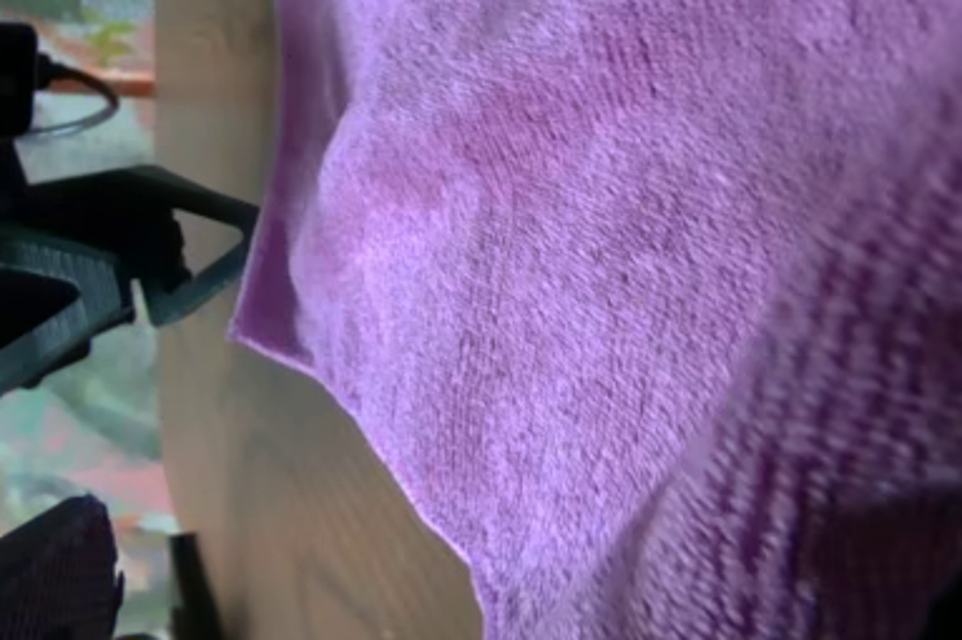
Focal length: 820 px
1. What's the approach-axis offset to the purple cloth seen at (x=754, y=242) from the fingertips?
0.017m.
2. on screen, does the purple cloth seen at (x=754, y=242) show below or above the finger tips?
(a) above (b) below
a
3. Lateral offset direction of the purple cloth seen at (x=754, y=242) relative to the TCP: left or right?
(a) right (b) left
a
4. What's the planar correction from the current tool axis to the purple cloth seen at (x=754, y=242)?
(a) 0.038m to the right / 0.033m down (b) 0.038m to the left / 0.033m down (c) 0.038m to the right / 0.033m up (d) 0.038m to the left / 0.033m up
c
